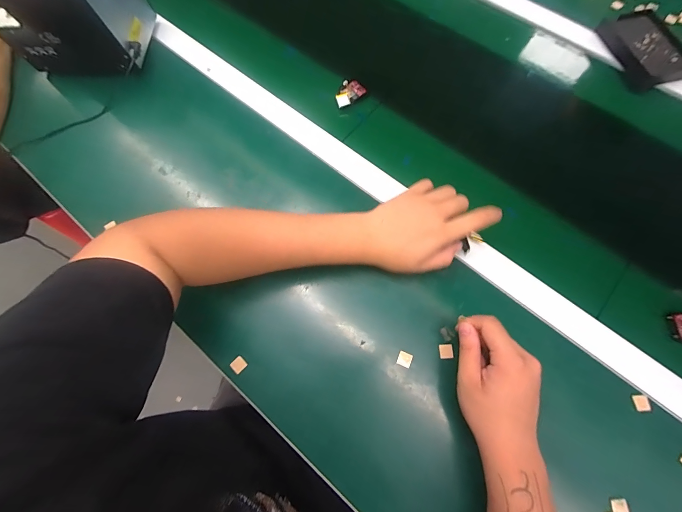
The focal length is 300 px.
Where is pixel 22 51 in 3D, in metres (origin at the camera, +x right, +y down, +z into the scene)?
(-0.502, -0.322, 0.475)

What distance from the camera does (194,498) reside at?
0.195 metres

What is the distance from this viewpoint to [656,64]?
0.477 m

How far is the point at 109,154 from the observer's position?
483 mm

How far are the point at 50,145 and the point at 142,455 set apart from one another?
52.7cm

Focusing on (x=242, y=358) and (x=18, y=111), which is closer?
(x=242, y=358)

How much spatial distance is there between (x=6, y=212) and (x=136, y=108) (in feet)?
2.039

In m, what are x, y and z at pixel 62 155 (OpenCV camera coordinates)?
(-0.434, -0.157, 0.470)

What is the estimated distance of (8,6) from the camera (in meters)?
0.420

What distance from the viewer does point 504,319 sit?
0.379 m

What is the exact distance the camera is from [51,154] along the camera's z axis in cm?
46.6

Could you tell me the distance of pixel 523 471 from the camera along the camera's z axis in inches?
10.57

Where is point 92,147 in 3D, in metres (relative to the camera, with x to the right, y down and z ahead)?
(-0.396, -0.172, 0.480)

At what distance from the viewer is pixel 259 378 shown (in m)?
0.360

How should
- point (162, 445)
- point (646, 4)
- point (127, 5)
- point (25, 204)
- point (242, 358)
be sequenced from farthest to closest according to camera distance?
1. point (25, 204)
2. point (646, 4)
3. point (127, 5)
4. point (242, 358)
5. point (162, 445)

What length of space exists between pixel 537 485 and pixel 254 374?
11.79 inches

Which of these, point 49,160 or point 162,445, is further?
point 49,160

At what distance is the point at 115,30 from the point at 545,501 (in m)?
0.758

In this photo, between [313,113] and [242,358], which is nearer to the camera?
[242,358]

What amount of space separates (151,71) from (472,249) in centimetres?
57.1

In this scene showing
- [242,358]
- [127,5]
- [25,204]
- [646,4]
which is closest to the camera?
[242,358]

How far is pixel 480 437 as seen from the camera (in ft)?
0.938

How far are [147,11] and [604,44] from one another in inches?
29.99
